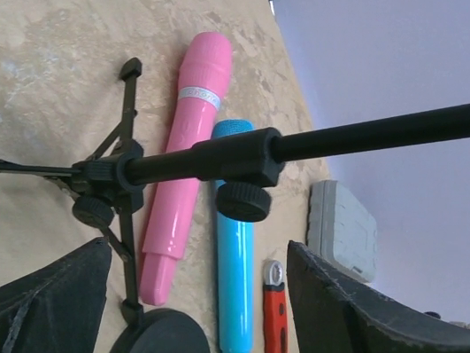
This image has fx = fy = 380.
Input: How far does the arm still need to advance before the fingertips are even with the red-handled wrench? (Unit: centimeters) Answer in a sentence.
Output: I'd say 11.5 cm.
Input: How far off is the pink microphone from the hand's fingertips? (Unit: centimeters) Answer in a sentence.
Output: That's about 22.4 cm.
Input: Given the gripper's current pointing direction, how far ahead of the fingertips is the tripod stand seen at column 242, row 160? (Unit: centimeters) Tell me briefly.
Output: Something like 2.4 cm.
Input: am i left of the red-handled wrench
(Y/N)
Output: Y
